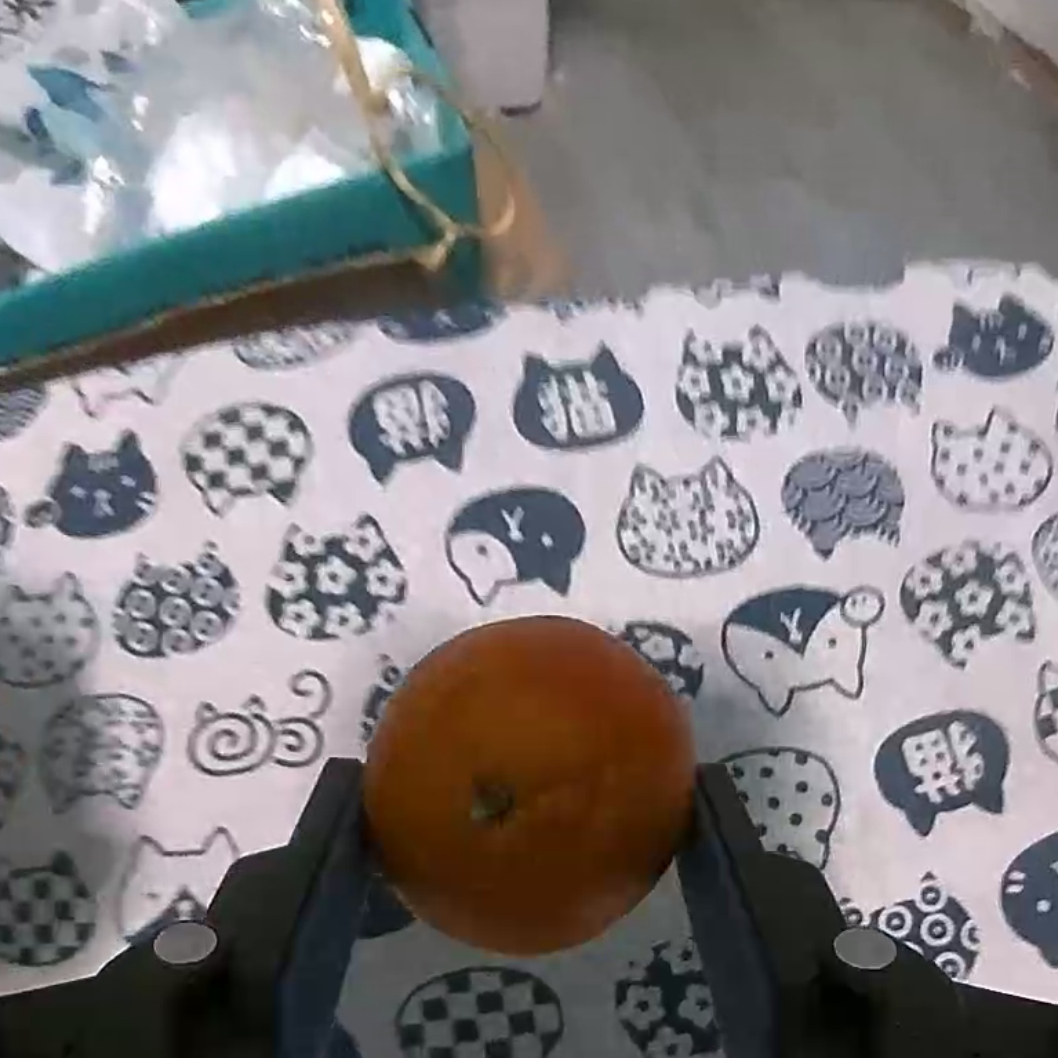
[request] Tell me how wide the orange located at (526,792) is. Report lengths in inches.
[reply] 1.7
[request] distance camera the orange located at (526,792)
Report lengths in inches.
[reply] 3.9
